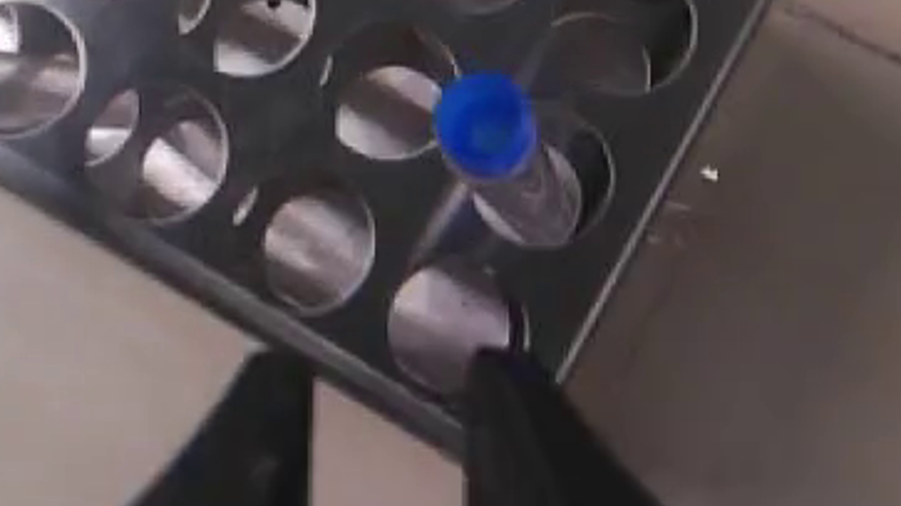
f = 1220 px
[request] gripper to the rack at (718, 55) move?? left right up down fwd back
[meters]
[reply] 0.049 right / 0.016 up / 0.071 forward
